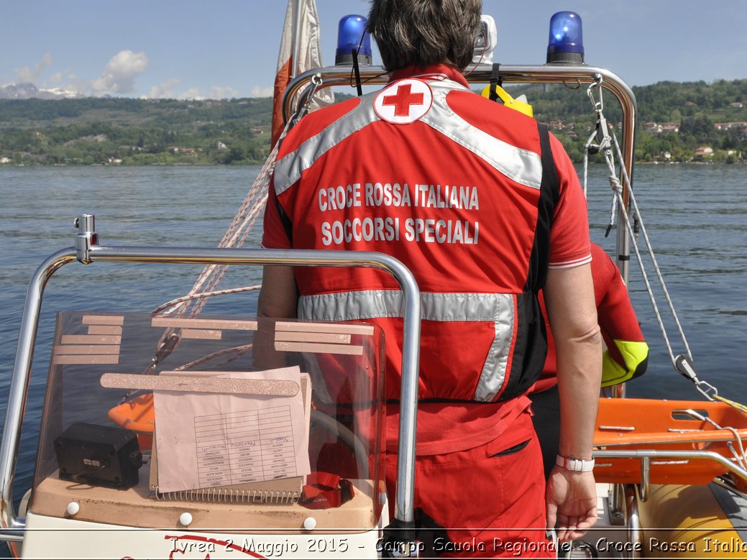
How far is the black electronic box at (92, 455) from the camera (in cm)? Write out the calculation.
Endpoints: (55, 454), (141, 454)
True span ≈ 15.6 cm
Span in the image = 141 − 55 = 86 px
Focal length ≈ 710 px
Depth = focal length × true span ÷ span in the image = 710 × 15.6 ÷ 86 = 128.8 cm
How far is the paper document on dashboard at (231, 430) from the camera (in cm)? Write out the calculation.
Endpoints: (154, 432), (307, 432)
True span ≈ 26.8 cm
Span in the image = 307 − 154 = 153 px
Depth = focal length × true span ÷ span in the image = 710 × 26.8 ÷ 153 = 124.4 cm
